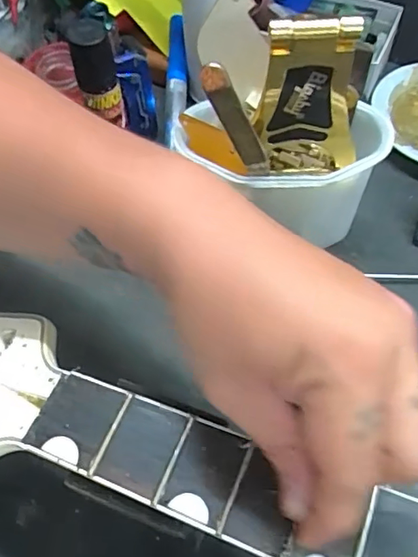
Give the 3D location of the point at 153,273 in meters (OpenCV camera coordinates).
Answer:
(-0.023, -0.002, 0.222)

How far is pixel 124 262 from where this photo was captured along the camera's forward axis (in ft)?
0.76

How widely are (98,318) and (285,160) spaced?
7.20 inches

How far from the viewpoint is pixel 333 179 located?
1.079 ft

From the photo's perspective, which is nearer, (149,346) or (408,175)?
(149,346)

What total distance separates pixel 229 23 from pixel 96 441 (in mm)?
256

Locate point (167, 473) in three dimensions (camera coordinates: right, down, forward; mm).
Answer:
(-19, 89, 233)

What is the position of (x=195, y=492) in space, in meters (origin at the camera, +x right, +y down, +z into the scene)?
(-0.006, 0.096, 0.228)

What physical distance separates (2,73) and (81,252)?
0.10 metres

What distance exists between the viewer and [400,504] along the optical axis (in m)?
0.22

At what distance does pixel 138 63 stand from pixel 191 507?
0.34 m

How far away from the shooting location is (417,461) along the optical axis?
0.581ft

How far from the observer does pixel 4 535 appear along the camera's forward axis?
0.32 metres

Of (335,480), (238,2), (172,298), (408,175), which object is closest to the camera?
(335,480)

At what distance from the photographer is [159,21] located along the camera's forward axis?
50.5 centimetres

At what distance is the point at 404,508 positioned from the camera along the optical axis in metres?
0.22

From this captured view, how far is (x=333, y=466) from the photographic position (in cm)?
17.5

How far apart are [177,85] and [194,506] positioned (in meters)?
0.38

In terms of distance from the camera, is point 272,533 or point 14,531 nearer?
point 272,533

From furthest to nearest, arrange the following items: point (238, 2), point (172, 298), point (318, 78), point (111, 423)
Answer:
point (238, 2), point (318, 78), point (111, 423), point (172, 298)

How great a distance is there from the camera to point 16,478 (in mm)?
334

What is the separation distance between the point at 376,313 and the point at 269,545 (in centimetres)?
11.2

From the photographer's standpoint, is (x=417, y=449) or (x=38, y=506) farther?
(x=38, y=506)
